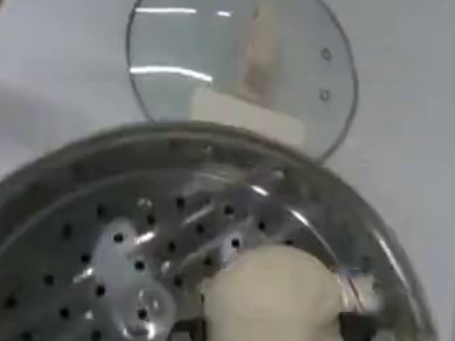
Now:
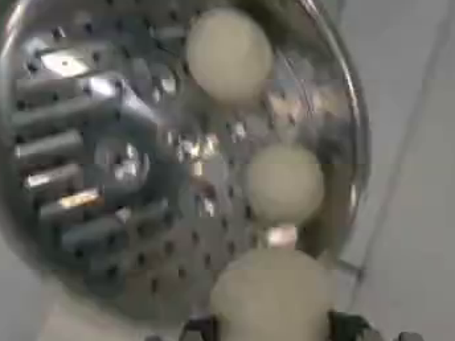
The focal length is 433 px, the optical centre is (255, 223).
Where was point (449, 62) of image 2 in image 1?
out of view
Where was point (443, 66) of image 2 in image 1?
out of view
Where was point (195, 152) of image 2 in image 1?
out of view
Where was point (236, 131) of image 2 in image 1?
out of view
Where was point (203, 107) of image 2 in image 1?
hidden
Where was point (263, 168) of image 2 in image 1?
out of view
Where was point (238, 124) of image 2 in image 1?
hidden
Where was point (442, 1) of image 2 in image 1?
out of view
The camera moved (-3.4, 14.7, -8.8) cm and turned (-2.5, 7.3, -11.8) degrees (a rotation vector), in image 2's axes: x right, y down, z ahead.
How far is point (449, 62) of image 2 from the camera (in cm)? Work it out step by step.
Match in image 1: out of view, so can't triangulate
Depth ~ 70.6 cm
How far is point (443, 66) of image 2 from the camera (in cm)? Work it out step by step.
Match in image 1: out of view, so can't triangulate
Depth ~ 71.2 cm
